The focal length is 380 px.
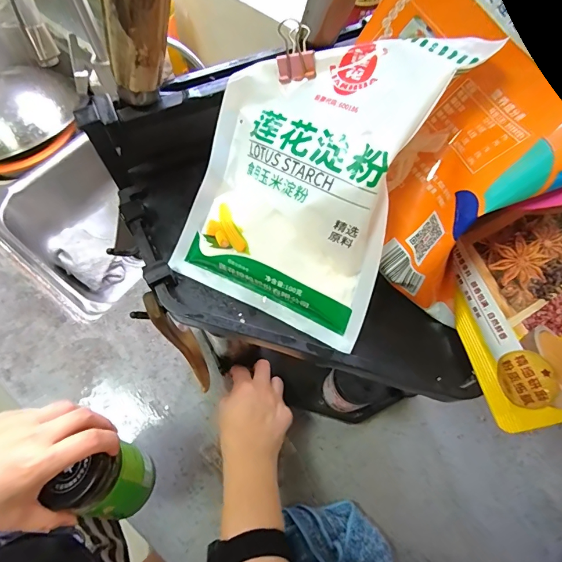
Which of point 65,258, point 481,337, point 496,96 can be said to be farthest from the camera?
point 65,258

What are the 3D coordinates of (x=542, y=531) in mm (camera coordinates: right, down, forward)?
(325, 311, 473)

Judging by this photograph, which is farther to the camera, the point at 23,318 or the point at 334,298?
the point at 23,318

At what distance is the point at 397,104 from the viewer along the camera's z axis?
173 mm

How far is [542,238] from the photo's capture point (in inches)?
7.37

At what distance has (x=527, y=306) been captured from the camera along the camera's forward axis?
193 mm

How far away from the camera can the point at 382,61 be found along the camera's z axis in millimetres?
181

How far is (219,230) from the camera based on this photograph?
22.3 cm

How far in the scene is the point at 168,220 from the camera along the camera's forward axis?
0.818 ft

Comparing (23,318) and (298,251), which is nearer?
(298,251)

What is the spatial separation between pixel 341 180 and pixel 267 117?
0.183 ft

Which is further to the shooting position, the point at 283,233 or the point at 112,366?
the point at 112,366

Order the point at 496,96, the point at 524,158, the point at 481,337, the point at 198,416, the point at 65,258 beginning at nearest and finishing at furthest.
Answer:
the point at 524,158, the point at 496,96, the point at 481,337, the point at 198,416, the point at 65,258

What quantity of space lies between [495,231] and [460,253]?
0.02 metres

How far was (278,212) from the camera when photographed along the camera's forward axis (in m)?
0.20

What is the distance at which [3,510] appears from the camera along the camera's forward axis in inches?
11.01

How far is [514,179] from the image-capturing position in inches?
6.30

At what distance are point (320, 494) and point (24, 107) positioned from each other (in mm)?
913

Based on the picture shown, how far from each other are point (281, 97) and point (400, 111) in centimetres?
6.6

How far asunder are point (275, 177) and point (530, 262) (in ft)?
0.45

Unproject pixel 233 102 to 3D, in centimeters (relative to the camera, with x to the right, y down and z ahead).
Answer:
(-2.6, -9.9, 21.1)

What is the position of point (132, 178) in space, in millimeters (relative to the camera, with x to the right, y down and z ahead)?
(-102, -70, 260)

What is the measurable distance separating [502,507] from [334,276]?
47.0cm
